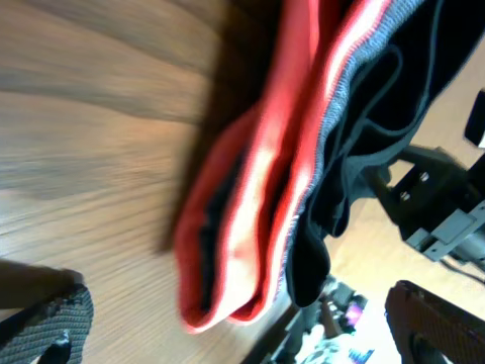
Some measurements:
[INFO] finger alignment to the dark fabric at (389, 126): 2.5 inches to the right / 1.3 inches up
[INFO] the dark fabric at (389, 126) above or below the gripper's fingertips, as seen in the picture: above
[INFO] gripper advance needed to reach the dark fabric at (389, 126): 2.5 inches
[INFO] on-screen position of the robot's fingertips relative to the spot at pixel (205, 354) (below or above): above
